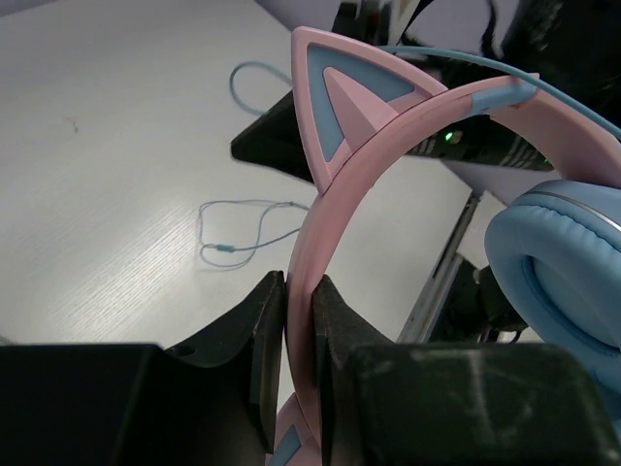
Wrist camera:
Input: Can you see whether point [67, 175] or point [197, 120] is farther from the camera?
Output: point [197, 120]
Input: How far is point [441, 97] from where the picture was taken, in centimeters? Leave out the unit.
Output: 12
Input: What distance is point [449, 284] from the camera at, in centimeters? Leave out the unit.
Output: 60
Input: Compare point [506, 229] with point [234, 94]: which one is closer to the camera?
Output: point [506, 229]
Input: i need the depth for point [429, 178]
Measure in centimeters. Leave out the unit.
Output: 71
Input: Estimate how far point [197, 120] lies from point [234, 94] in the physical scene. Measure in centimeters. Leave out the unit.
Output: 9
